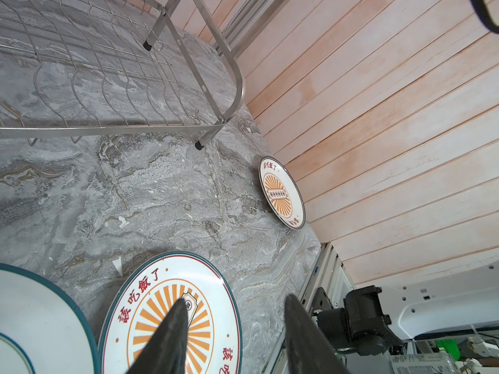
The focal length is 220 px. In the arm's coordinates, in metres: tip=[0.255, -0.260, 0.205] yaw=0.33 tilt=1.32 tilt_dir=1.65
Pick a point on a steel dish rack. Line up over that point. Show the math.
Steel dish rack: pixel (53, 28)
Spot straight below the gripper: (98, 351)
Gap right in the image: about -0.195 m
Gap up in the image: about 0.336 m
Image right, in the arm's axes = (cos(yaw), sin(yaw)) = (cos(0.33), sin(0.33)) = (0.946, 0.324)
Image up, in the arm's axes = (-sin(yaw), cos(yaw)) = (-0.324, 0.946)
Move = gap right * image right + gap up * image up = -0.195 * (0.946, 0.324) + 0.336 * (-0.324, 0.946) = (-0.293, 0.255) m
Target = tip + move = (0.255, -0.260) + (-0.293, 0.255) = (-0.038, -0.005) m
Length of the move = sqrt((-0.293)^2 + 0.255^2) = 0.388 m
Lined up already (within 0.02 m)? 0.388 >= 0.02, so no
